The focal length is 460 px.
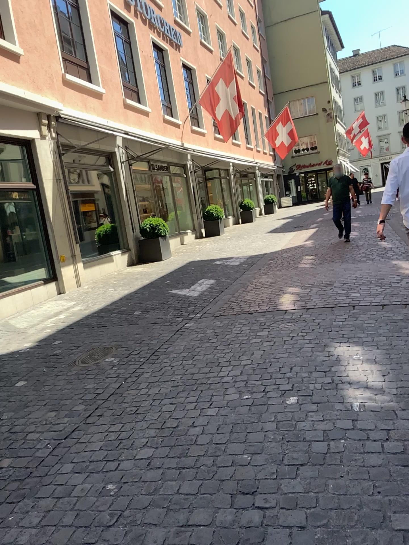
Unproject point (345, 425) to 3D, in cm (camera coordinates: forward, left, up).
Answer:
(244, -75, -83)

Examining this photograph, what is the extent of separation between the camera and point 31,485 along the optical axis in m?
2.40

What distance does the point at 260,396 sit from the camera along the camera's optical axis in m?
2.96

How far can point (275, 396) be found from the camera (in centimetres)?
292

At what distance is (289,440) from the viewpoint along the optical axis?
2.37 m

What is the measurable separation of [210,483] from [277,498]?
0.33 metres

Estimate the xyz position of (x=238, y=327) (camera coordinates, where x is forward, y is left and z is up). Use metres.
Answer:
(4.63, -0.34, -0.58)

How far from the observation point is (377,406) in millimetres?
2611

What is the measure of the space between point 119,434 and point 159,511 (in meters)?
0.84

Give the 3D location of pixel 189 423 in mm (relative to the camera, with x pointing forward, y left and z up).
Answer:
(2746, 95, -921)

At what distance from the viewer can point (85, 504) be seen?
7.03ft

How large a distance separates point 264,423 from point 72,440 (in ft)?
3.89

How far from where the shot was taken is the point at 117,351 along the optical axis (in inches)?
176

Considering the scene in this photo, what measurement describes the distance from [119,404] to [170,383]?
0.43 meters

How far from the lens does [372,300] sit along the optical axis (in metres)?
4.91

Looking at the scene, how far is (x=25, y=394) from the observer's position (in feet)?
12.1
